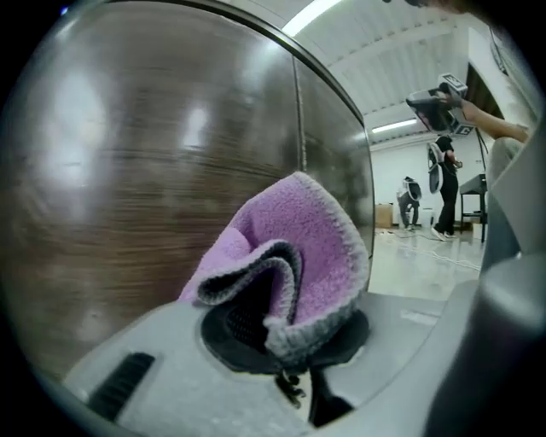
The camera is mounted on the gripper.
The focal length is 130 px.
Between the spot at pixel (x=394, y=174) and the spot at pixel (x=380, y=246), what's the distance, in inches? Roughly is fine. 140 inches
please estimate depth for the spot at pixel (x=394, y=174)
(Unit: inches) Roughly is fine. 125 inches
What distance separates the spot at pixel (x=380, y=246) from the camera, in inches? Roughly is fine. 51 inches
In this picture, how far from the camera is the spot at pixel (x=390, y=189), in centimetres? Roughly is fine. 333 centimetres
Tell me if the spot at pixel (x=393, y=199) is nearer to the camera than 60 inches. no
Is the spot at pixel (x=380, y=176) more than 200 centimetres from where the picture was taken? yes
